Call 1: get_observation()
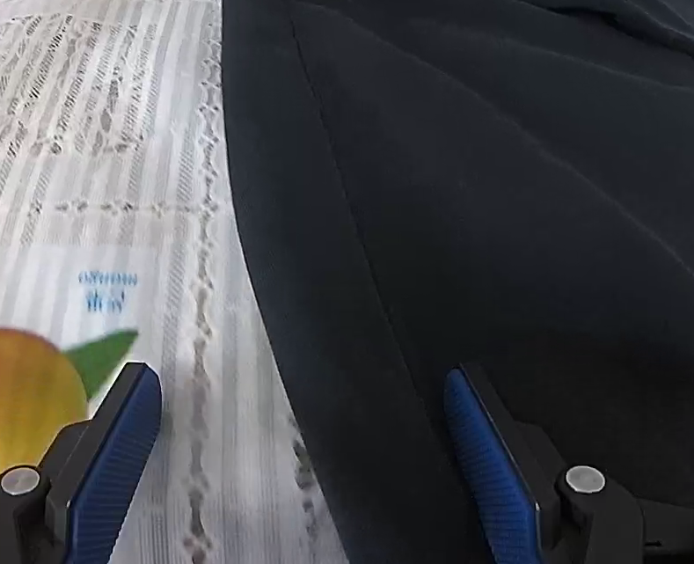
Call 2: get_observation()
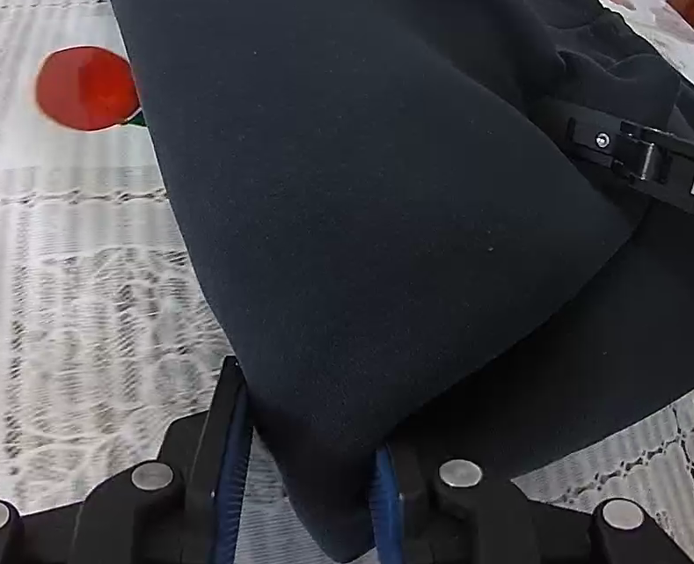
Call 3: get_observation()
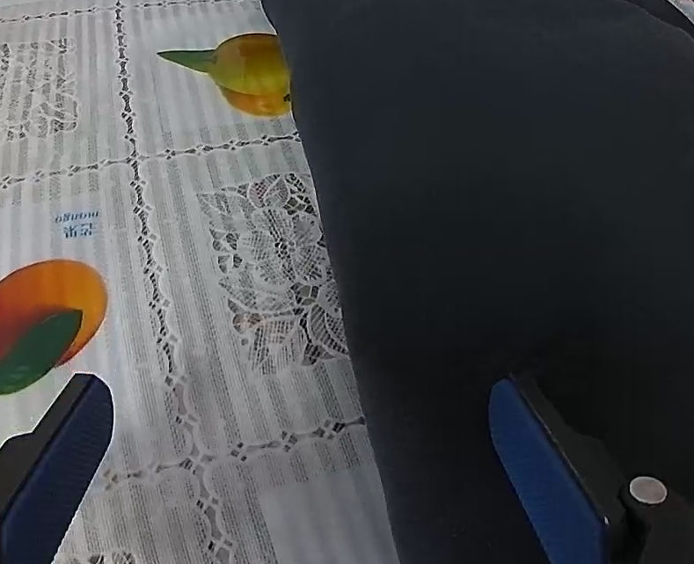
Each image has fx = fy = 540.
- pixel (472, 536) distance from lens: 11 centimetres
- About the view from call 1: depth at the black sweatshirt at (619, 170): 17 centimetres
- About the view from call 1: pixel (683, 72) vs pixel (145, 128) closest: pixel (145, 128)
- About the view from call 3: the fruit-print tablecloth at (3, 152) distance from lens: 19 centimetres
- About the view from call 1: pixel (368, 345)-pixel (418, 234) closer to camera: pixel (368, 345)
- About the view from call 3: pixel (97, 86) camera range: 22 centimetres
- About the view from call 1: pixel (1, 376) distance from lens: 11 centimetres
